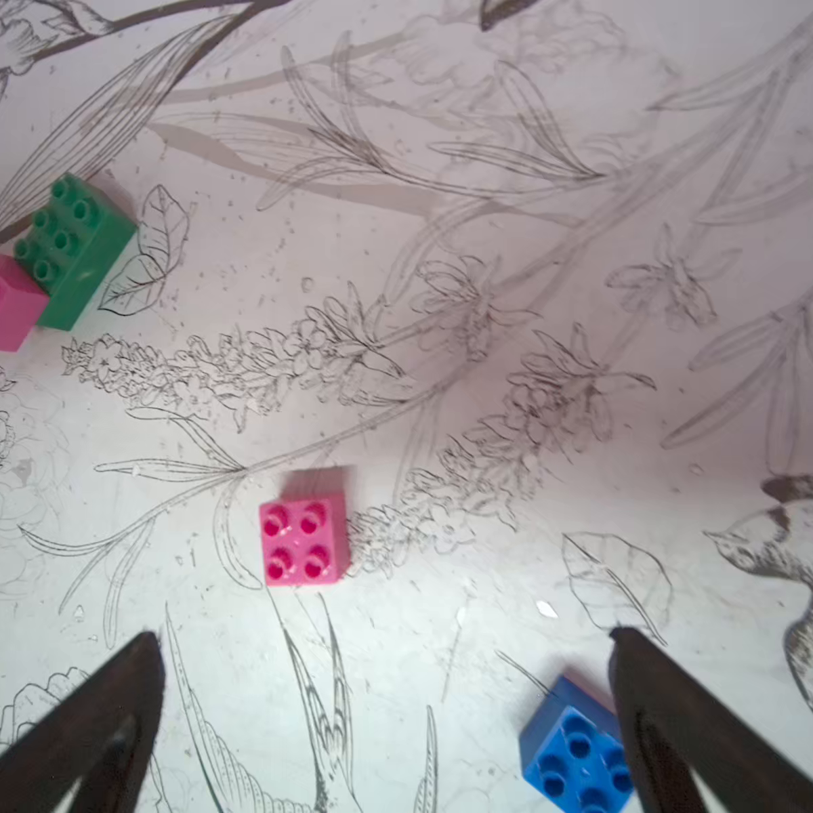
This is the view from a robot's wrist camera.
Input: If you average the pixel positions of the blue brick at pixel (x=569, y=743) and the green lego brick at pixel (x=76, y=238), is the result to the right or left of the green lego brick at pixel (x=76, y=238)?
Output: Right
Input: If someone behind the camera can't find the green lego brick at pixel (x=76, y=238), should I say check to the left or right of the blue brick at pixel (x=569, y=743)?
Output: Left
